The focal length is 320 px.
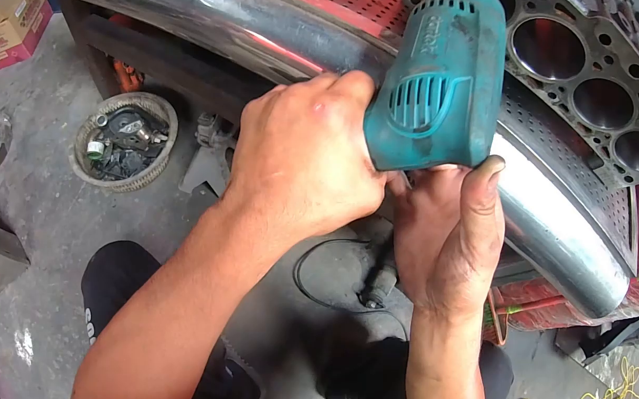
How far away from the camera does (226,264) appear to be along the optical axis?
0.170 m

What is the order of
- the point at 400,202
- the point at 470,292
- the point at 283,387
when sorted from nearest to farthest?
1. the point at 470,292
2. the point at 400,202
3. the point at 283,387

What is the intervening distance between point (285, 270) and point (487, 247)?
67.0cm

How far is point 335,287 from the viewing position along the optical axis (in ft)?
2.675

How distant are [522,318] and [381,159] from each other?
0.944 metres

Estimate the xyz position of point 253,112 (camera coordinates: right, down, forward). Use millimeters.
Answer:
(-40, -55, 195)

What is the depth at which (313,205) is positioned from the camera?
0.177 metres

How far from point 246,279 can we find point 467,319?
0.517 ft

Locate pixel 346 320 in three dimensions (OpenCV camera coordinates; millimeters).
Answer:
(74, 313, 796)

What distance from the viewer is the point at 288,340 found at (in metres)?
0.725

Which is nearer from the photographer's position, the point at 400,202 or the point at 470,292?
the point at 470,292

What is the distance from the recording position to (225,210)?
184 mm

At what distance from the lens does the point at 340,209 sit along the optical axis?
185mm

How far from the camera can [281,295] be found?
0.765 meters

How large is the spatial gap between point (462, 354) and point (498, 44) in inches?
9.17

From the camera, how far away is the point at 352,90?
0.580ft

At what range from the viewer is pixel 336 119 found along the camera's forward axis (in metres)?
0.166

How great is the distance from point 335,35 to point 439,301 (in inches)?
9.31

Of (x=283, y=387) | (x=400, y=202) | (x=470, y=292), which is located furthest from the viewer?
(x=283, y=387)

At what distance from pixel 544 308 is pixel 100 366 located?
952mm

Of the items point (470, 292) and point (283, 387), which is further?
point (283, 387)

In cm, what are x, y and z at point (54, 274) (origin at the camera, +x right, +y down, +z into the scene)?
(-70.8, 19.8, 63.3)
